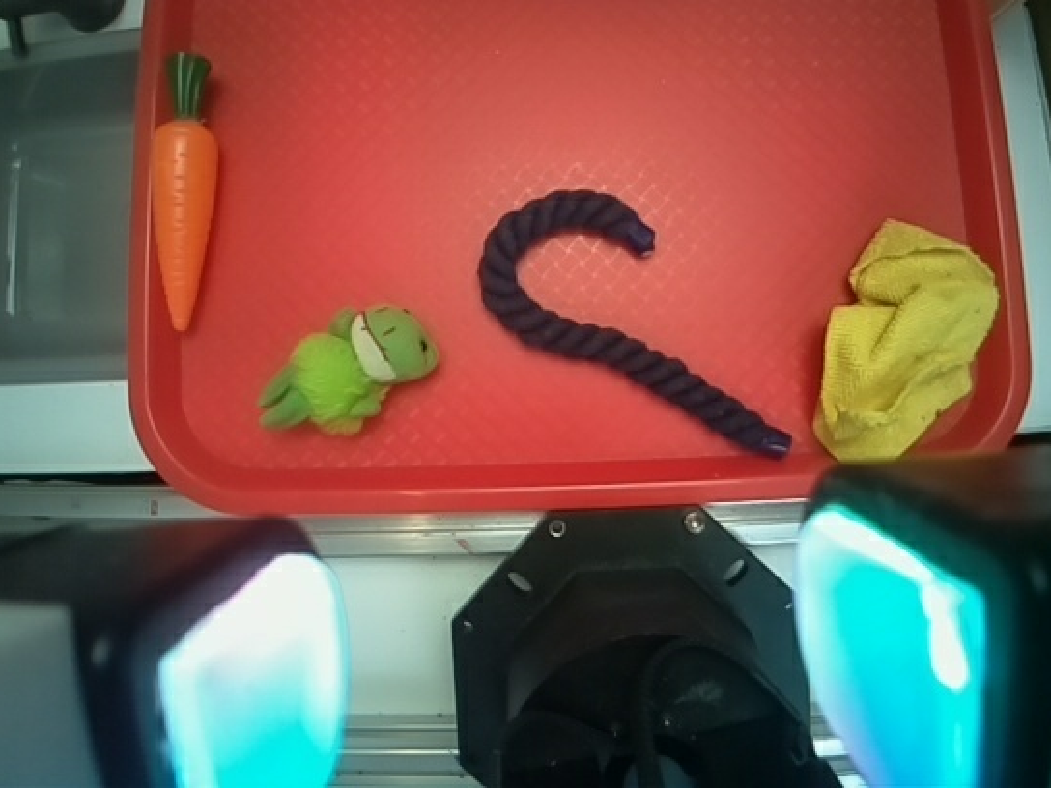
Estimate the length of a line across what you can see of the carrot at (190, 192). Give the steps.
True size ≈ 2.9 cm
Endpoints: (151, 192), (215, 192)
Size in pixels = 215 − 151 = 64 px
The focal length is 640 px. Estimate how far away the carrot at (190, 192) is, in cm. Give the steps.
Distance = focal length × true size / size in pixels = 640 × 2.9 / 64 = 29.0 cm
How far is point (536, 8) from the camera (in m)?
0.32
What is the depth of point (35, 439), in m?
0.30
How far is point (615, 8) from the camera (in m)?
0.32
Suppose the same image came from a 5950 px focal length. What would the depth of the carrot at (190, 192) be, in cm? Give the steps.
Distance = focal length × true size / size in pixels = 5950 × 2.9 / 64 = 269.6 cm
